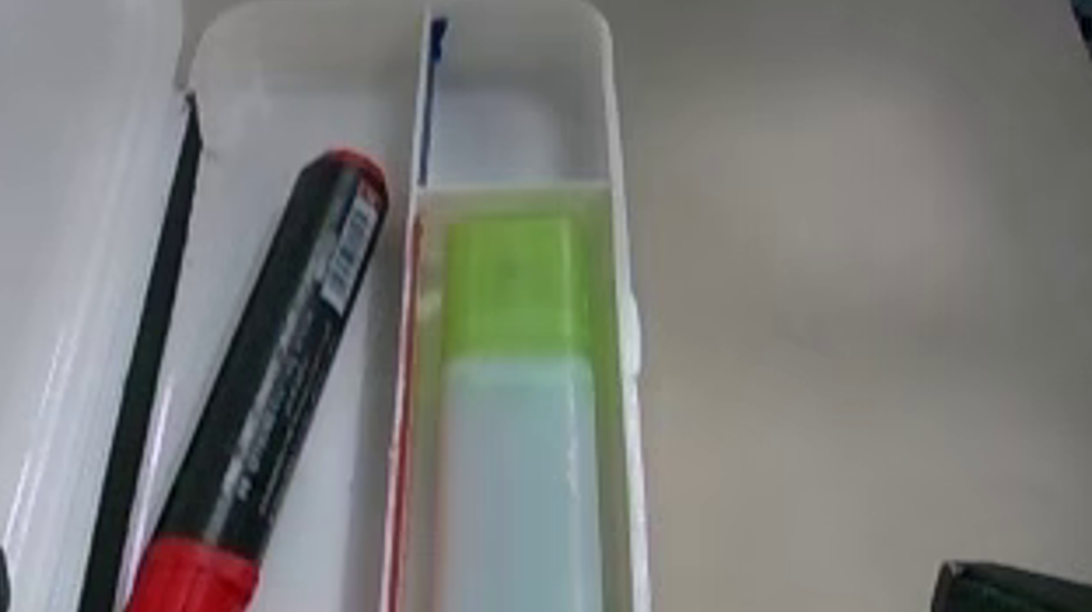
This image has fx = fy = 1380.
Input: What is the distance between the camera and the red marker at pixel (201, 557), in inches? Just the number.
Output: 8.2
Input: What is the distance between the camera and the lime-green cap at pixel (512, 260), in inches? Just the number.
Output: 9.4
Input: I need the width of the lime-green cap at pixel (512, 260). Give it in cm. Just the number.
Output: 2.4
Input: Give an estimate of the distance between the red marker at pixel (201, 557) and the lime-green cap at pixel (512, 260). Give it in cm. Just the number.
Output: 7.7
